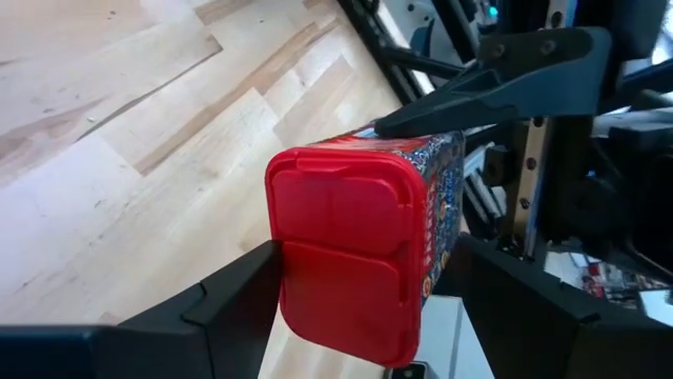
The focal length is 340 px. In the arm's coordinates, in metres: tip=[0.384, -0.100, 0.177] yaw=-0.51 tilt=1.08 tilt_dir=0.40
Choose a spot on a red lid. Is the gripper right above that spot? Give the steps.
Red lid: pixel (342, 264)
Where the gripper would land: (370, 252)
Error right in the image ≈ -0.015 m
Error up in the image ≈ -0.007 m
Image right, in the arm's axes = (cos(yaw), sin(yaw)) = (cos(-0.51), sin(-0.51)) = (0.873, -0.488)
Image up, in the arm's axes = (-sin(yaw), cos(yaw)) = (0.488, 0.873)
Move = error right × image right + error up × image up = -0.015 × (0.873, -0.488) + (-0.007) × (0.488, 0.873) = (-0.017, 0.001) m
Target = tip + move = (0.384, -0.100) + (-0.017, 0.001) = (0.367, -0.099) m
Length of the move = √((-0.017)² + 0.001²) = 0.017 m
Lined up (within 0.02 m)? 0.017 < 0.02, so yes
